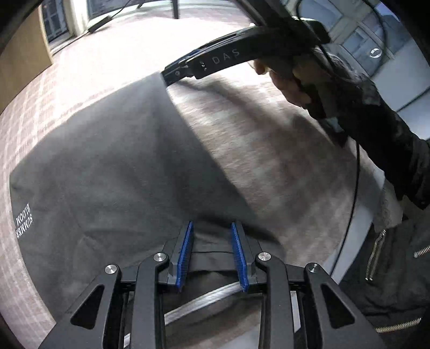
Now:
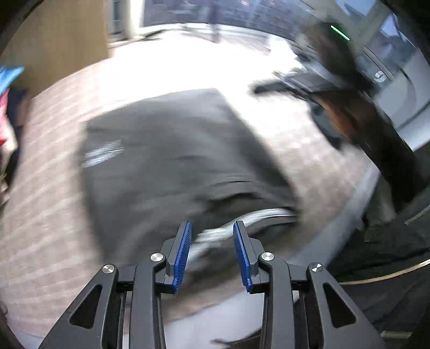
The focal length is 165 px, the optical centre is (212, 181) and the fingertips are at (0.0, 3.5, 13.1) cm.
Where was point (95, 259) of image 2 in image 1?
[49, 321]
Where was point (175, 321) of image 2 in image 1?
out of view
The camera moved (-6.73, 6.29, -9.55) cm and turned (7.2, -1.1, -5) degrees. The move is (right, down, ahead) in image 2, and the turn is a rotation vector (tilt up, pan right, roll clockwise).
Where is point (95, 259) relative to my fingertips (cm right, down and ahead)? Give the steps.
In image 1: (49, 321)
Lens distortion: too large to triangulate
Depth ≈ 14.5 cm
Right of the camera ≈ -14.1 cm
Down from the camera ≈ 9.4 cm
From the fingertips = (right, down, depth) − fingertips = (-14.1, 9.4, 14.5) − (0.0, 3.5, 13.1) = (-14.1, 5.9, 1.4) cm
Would closing now pinch that exact spot? no
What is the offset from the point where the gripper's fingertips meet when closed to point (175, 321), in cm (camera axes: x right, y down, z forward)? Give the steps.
In image 1: out of view, so can't triangulate
Depth ≈ 14.5 cm
Right of the camera ≈ -4.6 cm
Down from the camera ≈ 17.2 cm
From the fingertips = (right, down, depth) − fingertips = (-4.6, 17.2, 14.5) − (0.0, 3.5, 13.1) = (-4.6, 13.7, 1.4) cm
Would closing now pinch that exact spot? no
